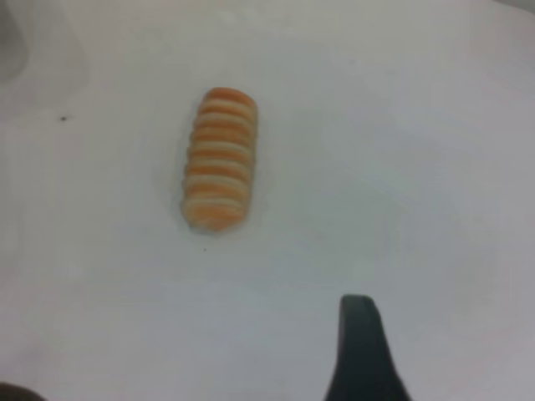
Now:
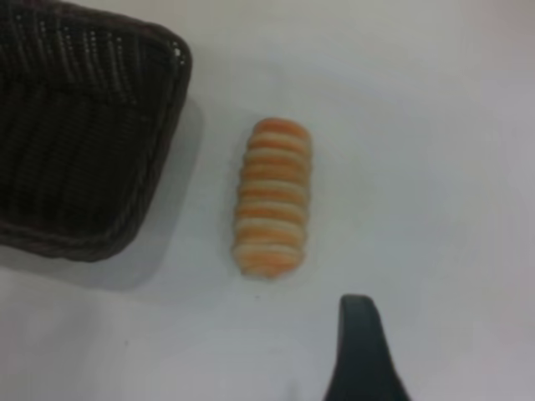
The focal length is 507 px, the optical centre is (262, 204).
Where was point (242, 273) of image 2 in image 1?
[191, 228]
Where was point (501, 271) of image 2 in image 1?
[427, 229]
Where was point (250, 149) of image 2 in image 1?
[199, 115]
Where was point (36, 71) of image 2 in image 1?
out of view
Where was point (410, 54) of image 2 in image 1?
[348, 40]
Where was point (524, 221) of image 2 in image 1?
[448, 187]
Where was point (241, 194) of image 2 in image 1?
[190, 155]
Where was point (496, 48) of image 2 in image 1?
[426, 38]
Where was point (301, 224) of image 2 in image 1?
[247, 182]
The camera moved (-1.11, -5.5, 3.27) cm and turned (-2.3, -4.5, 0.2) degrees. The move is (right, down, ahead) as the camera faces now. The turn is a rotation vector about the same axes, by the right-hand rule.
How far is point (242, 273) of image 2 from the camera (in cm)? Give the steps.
In image 1: (191, 228)
Lens distortion: small
Corrected for the turn = (191, 228) rotated by (2.3, 4.5, -0.2) degrees = (231, 208)
Disparity in y = 208 - 273 = -65 px
Pixels from centre = 208 - 204 = 4 px
Depth = (focal length * move down - pixels from centre * move ahead) / disparity = (507 * (-5.5) - 4 * 3.27) / (-65) = (-2788.5 - 13.08) / (-65) = -2801.58 / (-65) = 43.1 cm
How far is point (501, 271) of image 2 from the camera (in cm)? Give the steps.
In image 1: (427, 229)
Lens distortion: small
Corrected for the turn = (427, 229) rotated by (2.3, 4.5, -0.2) degrees = (472, 208)
Disparity in y = 208 - 271 = -63 px
Pixels from centre = 208 - 204 = 4 px
Depth = (focal length * move down - pixels from centre * move ahead) / disparity = (507 * (-5.5) - 4 * 3.27) / (-63) = (-2788.5 - 13.08) / (-63) = -2801.58 / (-63) = 44.5 cm
